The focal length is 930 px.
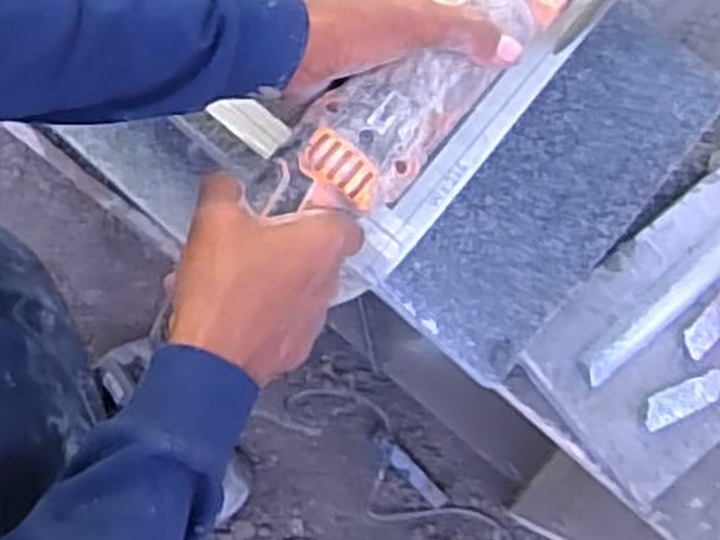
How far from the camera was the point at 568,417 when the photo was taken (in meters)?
0.607

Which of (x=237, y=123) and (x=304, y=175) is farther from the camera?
(x=237, y=123)

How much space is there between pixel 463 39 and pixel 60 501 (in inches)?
11.64

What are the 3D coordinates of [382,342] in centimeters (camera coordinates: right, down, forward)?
(3.1, 10.1, 133.1)

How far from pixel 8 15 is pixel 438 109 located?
224 mm

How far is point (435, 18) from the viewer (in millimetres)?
471

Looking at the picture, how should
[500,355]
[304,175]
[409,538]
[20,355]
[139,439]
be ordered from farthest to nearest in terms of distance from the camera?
[409,538], [500,355], [304,175], [20,355], [139,439]

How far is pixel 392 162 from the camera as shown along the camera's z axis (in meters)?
0.487

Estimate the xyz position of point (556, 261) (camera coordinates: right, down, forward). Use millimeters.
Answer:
(118, -6, 580)

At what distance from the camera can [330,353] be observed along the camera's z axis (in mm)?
1335

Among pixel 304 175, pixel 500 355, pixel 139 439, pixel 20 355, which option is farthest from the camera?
pixel 500 355

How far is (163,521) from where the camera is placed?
384 millimetres

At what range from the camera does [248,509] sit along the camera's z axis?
1.324m

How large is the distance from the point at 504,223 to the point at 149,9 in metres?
0.261

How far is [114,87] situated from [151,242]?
37.21 inches

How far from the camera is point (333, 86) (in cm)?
49.9

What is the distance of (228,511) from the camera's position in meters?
1.288

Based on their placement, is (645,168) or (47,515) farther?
(645,168)

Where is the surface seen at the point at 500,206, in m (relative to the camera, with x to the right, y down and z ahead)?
(0.086, -0.039, 0.582)

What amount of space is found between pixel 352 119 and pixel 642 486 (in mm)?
298

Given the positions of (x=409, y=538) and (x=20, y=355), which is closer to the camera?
(x=20, y=355)

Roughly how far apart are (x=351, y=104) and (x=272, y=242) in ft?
0.294

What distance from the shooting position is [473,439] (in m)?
1.322
